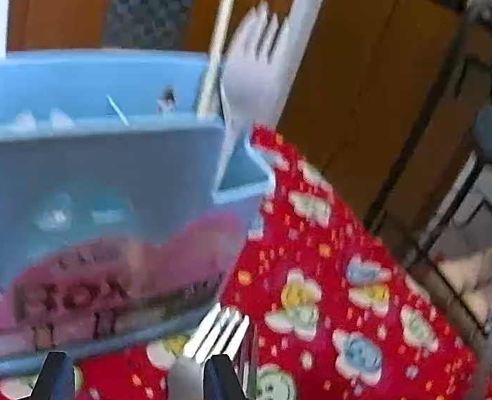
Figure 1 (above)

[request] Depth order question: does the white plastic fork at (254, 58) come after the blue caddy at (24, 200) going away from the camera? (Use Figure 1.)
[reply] Yes
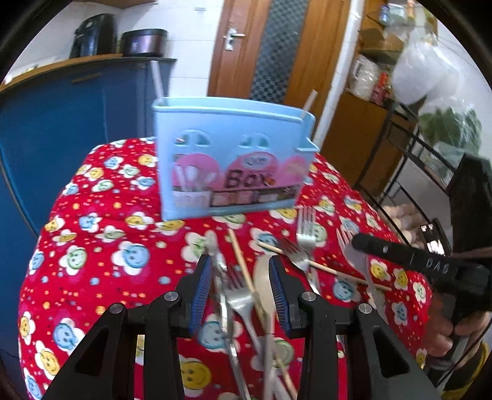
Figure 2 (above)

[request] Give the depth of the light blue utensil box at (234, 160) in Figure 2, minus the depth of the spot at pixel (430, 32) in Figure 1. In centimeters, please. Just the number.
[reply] -65.4
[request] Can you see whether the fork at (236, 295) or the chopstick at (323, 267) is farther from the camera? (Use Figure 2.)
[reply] chopstick
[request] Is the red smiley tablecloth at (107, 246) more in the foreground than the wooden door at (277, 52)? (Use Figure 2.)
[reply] Yes
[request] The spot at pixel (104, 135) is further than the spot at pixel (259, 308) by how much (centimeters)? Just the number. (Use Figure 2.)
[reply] 42.0
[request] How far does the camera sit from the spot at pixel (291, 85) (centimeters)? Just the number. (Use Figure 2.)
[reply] 110.3
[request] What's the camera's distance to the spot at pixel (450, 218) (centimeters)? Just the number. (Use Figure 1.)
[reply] 65.6
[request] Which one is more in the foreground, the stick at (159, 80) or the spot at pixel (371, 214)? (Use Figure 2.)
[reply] stick at (159, 80)
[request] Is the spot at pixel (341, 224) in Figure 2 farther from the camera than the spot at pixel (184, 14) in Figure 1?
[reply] No
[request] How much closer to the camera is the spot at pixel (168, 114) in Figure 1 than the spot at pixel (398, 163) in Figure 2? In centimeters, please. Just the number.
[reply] 36.7
